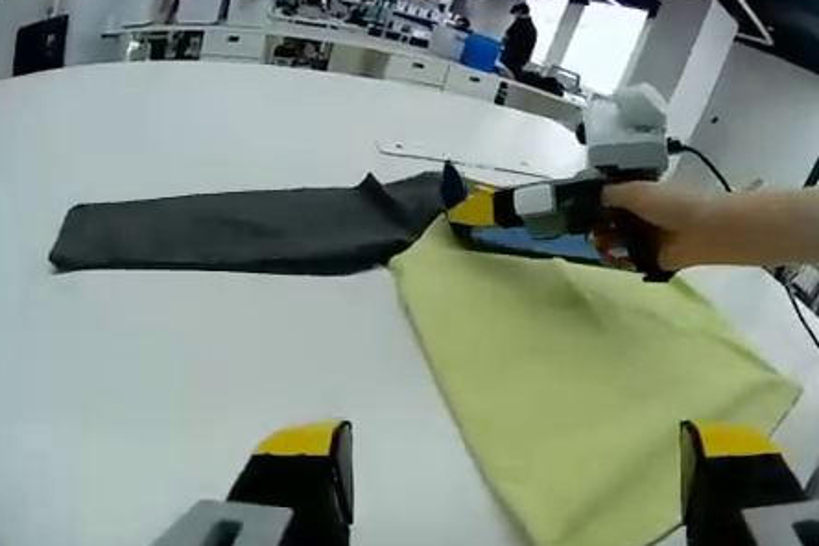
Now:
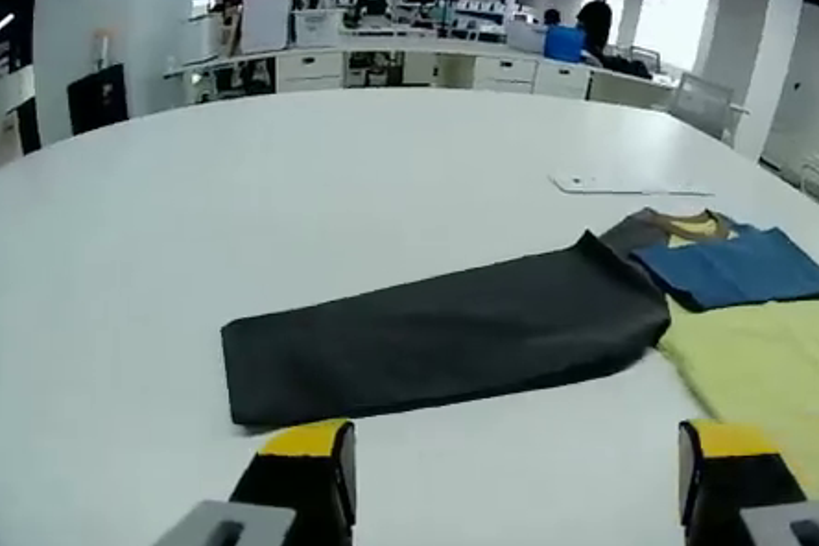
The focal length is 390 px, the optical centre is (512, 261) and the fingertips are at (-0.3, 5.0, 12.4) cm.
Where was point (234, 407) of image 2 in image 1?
[55, 255]
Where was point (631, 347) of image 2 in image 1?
[360, 259]
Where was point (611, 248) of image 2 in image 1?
[387, 190]
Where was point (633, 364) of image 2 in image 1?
[359, 272]
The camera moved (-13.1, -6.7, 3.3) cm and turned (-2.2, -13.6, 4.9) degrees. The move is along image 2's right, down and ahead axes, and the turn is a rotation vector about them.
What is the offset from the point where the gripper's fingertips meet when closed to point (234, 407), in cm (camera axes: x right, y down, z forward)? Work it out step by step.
In image 1: (55, 255)
Lens distortion: too large to triangulate
Depth by eye ~ 16.6 cm
Right of the camera ~ -15.7 cm
Down from the camera ~ 8.2 cm
From the fingertips = (right, down, depth) - fingertips = (-15.7, 8.2, 16.6) - (-0.3, 5.0, 12.4) = (-15.4, 3.2, 4.2) cm
Is that point where the fingertips would close? no
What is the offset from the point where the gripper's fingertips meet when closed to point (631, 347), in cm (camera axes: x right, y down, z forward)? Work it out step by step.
In image 1: (360, 259)
Lens distortion: too large to triangulate
Depth by eye ~ 26.5 cm
Right of the camera ~ 8.5 cm
Down from the camera ~ 6.2 cm
From the fingertips = (right, down, depth) - fingertips = (8.5, 6.2, 26.5) - (-0.3, 5.0, 12.4) = (8.8, 1.2, 14.1) cm
Is that point where the fingertips would close? no
